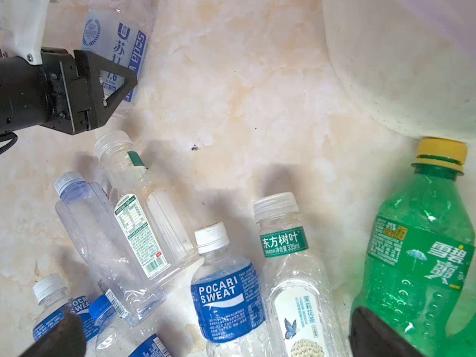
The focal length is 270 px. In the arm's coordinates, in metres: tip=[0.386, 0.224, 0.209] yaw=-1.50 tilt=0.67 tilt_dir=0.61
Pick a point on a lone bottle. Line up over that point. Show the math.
Lone bottle: pixel (116, 20)
Spot straight below the gripper: (280, 247)
Gap right in the image ≈ -0.168 m
Gap up in the image ≈ 0.218 m
Image right, in the arm's axes = (cos(yaw), sin(yaw)) = (cos(-1.50), sin(-1.50)) = (0.071, -0.997)
Image up, in the arm's axes = (-sin(yaw), cos(yaw)) = (0.997, 0.071)
Move = gap right × image right + gap up × image up = -0.168 × (0.071, -0.997) + 0.218 × (0.997, 0.071) = (0.205, 0.183) m
Target = tip + move = (0.386, 0.224) + (0.205, 0.183) = (0.591, 0.407) m
Distance to move = √(0.205² + 0.183²) = 0.275 m
Lined up already (within 0.02 m)? 0.275 ≥ 0.02, so no
